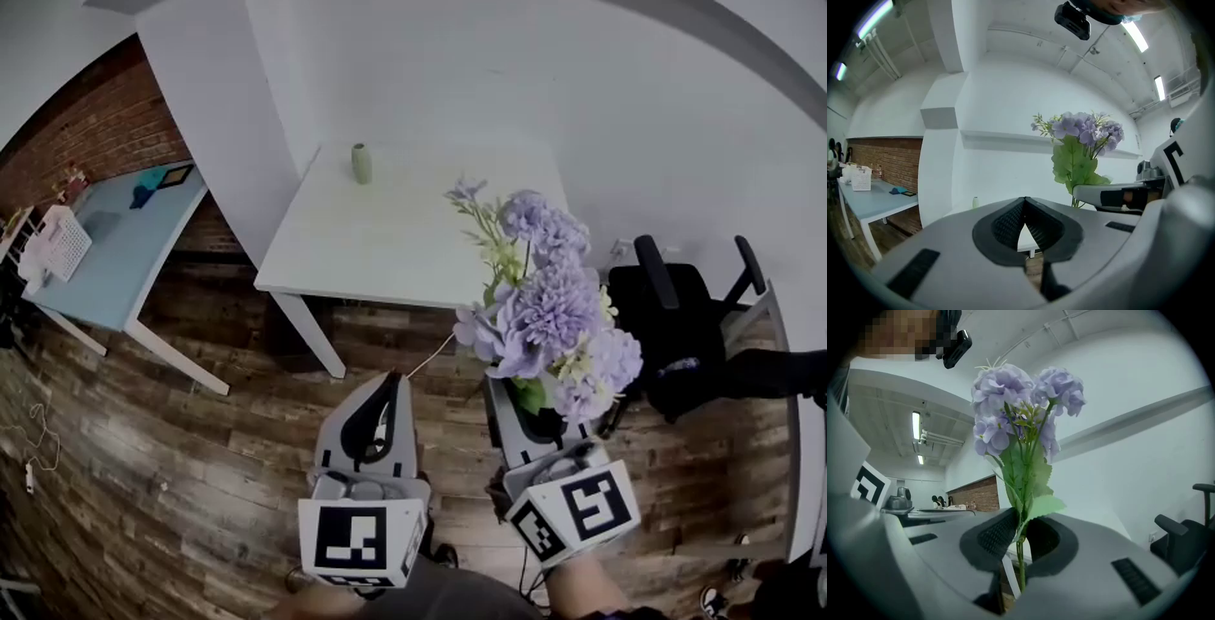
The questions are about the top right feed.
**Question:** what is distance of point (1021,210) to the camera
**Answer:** 9 cm.

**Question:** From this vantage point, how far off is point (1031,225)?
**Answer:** 9 cm.

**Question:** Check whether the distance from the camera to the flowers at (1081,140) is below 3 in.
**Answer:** No.

